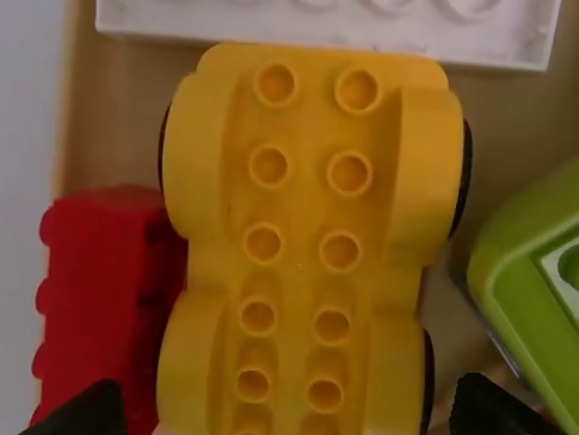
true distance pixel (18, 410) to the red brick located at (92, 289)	8.3 cm.
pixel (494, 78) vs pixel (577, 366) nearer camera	Pixel (577, 366).
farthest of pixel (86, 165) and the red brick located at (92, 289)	Pixel (86, 165).
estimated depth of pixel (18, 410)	14.6 cm.
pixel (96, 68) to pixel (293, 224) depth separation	2.2 cm.
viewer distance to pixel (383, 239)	8.9 cm.
